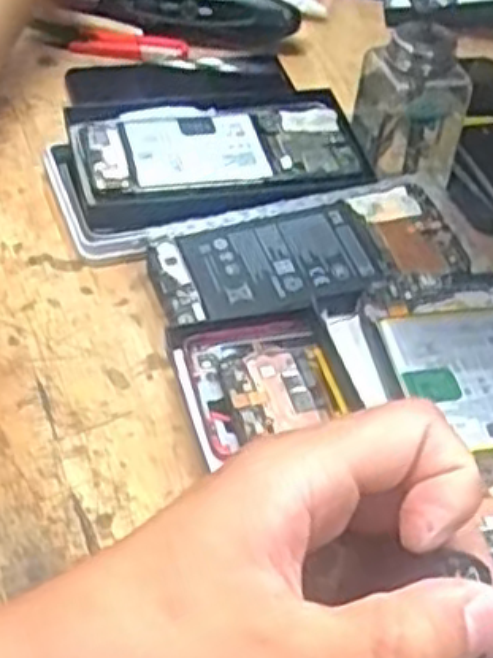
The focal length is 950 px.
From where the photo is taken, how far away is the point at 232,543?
0.749 ft

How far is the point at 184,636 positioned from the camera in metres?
0.21

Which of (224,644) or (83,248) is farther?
(83,248)

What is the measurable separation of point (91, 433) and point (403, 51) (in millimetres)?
275

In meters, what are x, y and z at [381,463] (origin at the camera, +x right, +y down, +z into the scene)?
(0.035, 0.035, 0.246)

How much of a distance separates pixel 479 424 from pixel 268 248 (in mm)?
157

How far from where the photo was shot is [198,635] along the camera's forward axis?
0.21 m

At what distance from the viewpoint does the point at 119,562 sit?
0.23 metres

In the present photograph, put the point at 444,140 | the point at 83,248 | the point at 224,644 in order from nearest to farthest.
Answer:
the point at 224,644, the point at 83,248, the point at 444,140

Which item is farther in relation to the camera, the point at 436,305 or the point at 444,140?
the point at 444,140

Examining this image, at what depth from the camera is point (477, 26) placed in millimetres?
720

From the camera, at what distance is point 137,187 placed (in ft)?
1.74

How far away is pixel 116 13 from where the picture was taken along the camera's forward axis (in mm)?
692

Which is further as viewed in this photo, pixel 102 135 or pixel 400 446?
pixel 102 135

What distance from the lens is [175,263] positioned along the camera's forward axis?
1.657 ft

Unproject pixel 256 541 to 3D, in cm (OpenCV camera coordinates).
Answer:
(0.2, 5.2, 23.0)

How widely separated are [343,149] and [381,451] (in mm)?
356

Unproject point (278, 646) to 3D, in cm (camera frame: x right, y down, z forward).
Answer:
(0.7, 7.2, 21.1)

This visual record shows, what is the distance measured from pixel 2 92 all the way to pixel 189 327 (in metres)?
0.25

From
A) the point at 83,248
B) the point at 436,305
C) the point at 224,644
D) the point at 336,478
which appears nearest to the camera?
the point at 224,644

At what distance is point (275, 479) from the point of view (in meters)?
0.24

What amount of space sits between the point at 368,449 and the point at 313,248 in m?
0.28

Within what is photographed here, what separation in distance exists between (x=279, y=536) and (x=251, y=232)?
298mm
